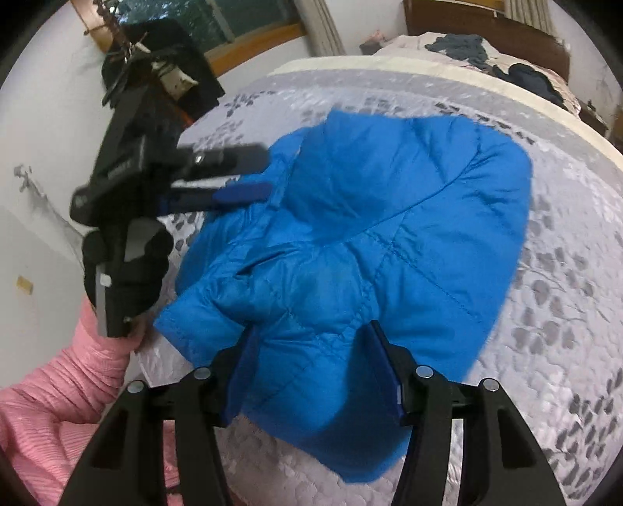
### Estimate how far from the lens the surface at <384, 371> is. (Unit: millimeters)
89 mm

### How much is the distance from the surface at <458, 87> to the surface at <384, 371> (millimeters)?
501 mm

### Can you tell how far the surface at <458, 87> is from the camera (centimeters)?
29.3 cm

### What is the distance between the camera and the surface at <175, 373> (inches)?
8.0 in

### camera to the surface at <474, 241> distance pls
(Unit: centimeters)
13.1 cm

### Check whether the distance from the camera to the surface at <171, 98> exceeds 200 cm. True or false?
False

